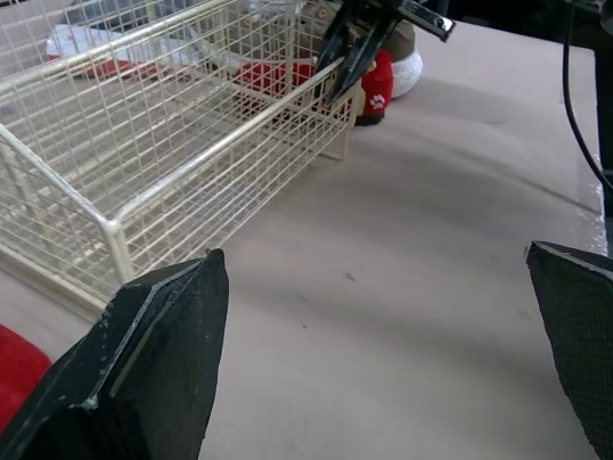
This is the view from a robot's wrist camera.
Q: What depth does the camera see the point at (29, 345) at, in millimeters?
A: 247
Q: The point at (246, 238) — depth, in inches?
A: 12.6
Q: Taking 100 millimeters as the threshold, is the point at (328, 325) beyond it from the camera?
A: Yes
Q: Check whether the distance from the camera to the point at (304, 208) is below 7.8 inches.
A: No
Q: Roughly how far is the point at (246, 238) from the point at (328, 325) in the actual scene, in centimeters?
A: 9.0
